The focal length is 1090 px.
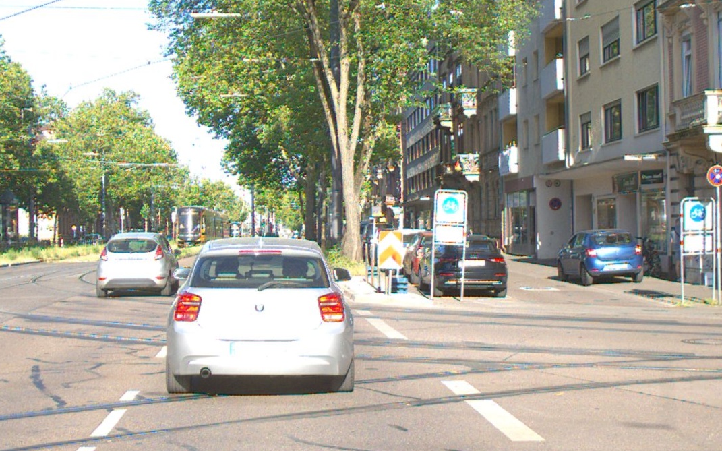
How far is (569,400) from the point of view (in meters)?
9.69

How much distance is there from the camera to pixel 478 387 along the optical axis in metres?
10.5

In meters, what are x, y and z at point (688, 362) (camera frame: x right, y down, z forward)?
(3.68, 1.46, 12.47)

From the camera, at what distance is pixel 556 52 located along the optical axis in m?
48.7

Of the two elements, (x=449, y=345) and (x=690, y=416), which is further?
(x=449, y=345)

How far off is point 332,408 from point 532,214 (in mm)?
48737

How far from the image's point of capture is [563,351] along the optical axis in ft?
44.9

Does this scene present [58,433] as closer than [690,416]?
Yes

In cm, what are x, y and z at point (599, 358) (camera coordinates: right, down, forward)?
(277, 148, 1282)

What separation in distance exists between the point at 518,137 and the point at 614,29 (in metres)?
15.5

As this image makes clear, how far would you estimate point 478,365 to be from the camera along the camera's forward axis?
40.3 ft

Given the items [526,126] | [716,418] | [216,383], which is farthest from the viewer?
[526,126]

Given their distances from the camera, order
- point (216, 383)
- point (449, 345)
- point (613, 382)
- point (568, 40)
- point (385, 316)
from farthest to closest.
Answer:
point (568, 40) → point (385, 316) → point (449, 345) → point (613, 382) → point (216, 383)

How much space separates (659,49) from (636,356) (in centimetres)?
2252

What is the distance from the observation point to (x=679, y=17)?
32.1m

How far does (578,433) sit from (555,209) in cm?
4377

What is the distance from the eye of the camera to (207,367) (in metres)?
9.18

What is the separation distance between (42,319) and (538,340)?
28.3 ft

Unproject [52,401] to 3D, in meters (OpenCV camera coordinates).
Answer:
(-2.77, 1.51, 9.69)

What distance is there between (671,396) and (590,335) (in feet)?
19.1

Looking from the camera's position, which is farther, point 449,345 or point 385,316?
point 385,316

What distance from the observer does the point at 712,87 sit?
97.6ft

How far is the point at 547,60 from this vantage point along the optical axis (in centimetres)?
4848
